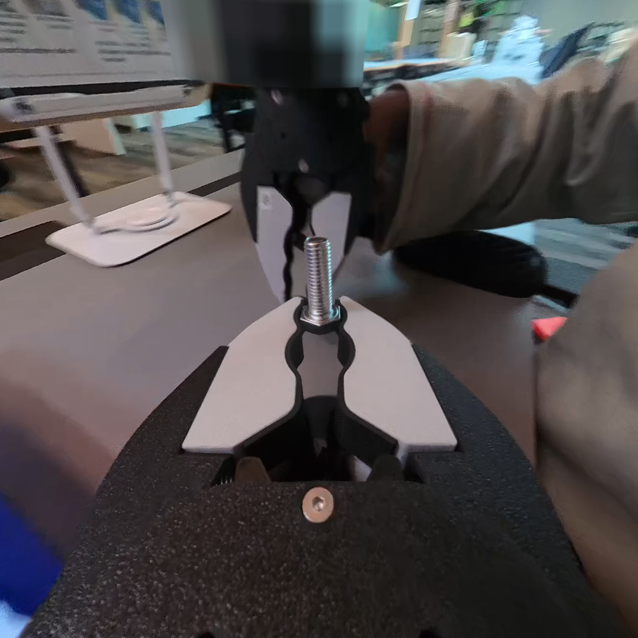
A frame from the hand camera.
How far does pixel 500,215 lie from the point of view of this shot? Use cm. 30.0 cm.
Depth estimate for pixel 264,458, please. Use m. 0.069 m.
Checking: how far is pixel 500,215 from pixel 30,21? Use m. 0.508 m.
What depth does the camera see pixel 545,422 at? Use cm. 20.0 cm.
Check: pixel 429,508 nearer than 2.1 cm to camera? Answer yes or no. No.
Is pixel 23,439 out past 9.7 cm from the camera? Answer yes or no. Yes.
